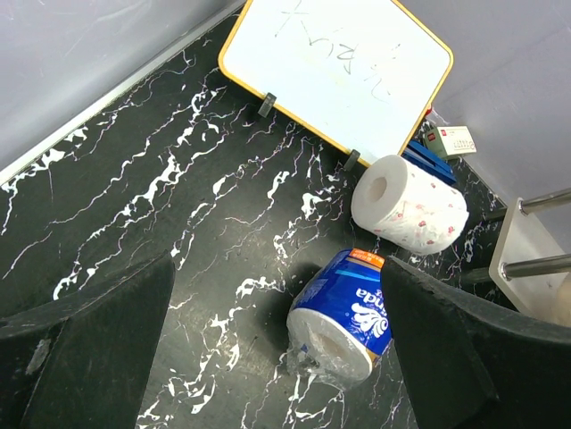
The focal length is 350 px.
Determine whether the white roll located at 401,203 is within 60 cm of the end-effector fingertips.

yes

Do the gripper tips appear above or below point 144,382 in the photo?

above

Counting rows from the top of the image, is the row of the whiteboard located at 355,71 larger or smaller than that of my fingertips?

smaller

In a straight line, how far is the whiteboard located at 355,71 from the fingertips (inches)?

16.2 in

